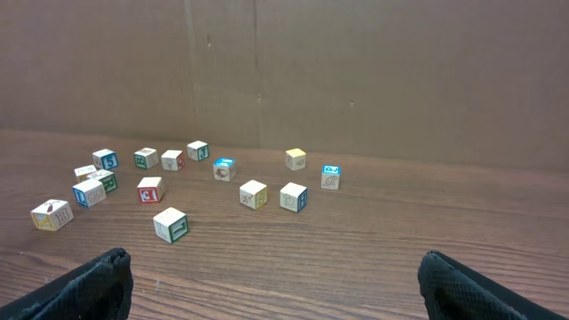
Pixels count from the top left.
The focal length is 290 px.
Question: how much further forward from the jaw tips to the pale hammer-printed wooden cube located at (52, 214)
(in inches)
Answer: roughly 10 inches

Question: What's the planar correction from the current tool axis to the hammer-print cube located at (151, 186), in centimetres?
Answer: 20 centimetres left, 15 centimetres down

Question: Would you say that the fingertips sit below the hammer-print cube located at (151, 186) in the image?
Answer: yes

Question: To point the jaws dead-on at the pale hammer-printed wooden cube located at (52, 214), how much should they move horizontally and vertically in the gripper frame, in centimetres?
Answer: 31 centimetres left, 15 centimetres down

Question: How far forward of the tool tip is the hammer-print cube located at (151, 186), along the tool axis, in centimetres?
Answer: roughly 31 centimetres

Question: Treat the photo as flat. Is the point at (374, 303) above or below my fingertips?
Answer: below

